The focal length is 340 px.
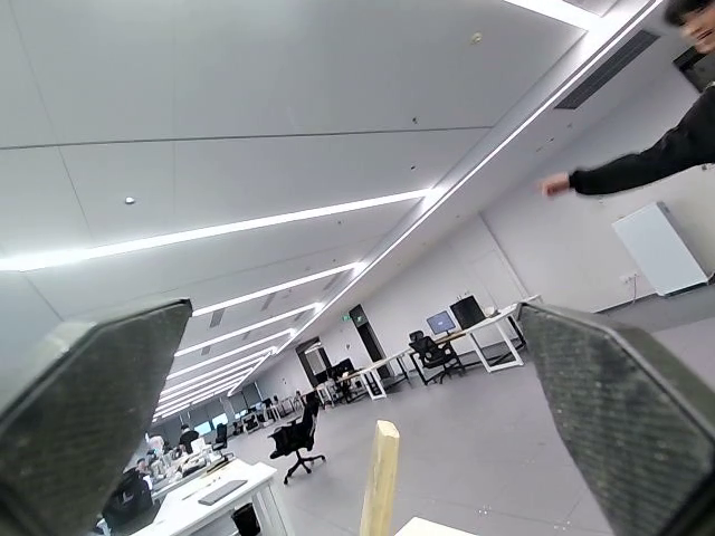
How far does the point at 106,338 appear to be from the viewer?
0.062 meters

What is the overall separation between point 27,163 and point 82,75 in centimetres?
58.4

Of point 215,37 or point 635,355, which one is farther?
point 215,37

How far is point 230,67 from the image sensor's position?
1.756 meters

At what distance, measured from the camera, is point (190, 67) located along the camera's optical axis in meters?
1.656

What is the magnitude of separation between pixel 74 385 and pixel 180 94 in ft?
7.048

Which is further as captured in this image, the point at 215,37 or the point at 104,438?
the point at 215,37

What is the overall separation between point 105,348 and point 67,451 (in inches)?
0.68

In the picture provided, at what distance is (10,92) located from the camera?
4.499ft

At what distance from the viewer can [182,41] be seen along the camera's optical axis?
153.9 cm

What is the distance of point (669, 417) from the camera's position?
0.158ft

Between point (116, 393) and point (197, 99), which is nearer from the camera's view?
point (116, 393)

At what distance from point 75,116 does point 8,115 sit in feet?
0.825

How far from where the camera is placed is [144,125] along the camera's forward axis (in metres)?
1.801

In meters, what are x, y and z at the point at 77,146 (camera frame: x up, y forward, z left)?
(0.726, 1.746, 1.436)

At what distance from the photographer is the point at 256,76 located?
186.5 centimetres

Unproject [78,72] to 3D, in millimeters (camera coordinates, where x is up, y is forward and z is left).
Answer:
(927, 1441, 1191)

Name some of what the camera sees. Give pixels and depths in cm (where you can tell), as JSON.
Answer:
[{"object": "ceiling", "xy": [223, 88], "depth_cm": 183.4}, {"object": "wooden leg", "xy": [381, 477]}]
